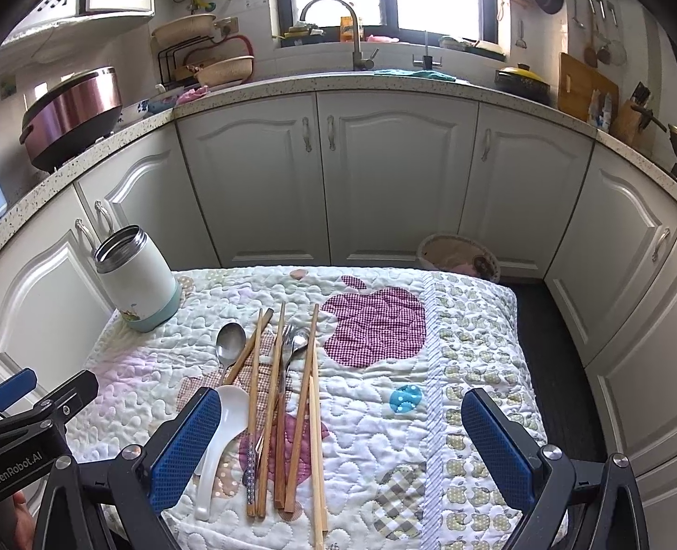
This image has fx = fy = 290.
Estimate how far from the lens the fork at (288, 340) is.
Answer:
Around 31.9 cm
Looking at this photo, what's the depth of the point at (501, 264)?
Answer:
Around 100.4 cm
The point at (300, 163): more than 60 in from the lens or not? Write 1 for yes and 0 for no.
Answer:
0
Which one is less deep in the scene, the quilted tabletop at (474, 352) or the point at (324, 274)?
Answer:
The quilted tabletop at (474, 352)
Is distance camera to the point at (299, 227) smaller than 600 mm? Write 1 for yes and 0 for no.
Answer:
0
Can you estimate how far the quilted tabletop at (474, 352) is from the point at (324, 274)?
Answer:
Around 22.1 cm
